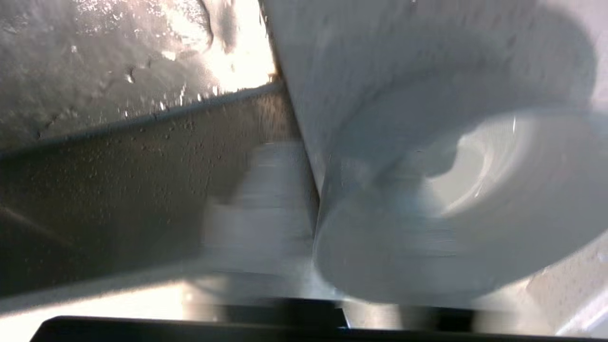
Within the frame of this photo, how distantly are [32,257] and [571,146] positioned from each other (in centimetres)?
39.7

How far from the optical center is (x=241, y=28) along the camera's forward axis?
1.034ft

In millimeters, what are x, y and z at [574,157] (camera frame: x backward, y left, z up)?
(-128, -114, 6)

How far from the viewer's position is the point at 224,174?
287 mm

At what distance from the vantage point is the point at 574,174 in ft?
0.428

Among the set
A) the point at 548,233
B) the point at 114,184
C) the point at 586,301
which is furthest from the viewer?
the point at 114,184

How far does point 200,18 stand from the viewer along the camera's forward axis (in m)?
0.311

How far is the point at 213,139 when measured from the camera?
0.321 meters

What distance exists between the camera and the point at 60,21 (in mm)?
318

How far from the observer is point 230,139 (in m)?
0.316

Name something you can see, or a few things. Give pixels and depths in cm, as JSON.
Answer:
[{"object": "whitish bowl", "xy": [456, 209], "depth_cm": 16.8}]

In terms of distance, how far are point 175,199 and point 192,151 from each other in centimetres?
5.8

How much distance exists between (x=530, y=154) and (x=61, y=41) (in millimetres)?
436

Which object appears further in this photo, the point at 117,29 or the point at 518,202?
the point at 117,29

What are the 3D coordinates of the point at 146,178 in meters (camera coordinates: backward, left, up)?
(-0.307, 0.160, -0.006)

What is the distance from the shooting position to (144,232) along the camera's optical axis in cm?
26.5

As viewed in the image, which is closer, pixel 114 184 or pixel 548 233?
pixel 548 233

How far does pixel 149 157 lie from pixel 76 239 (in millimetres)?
101
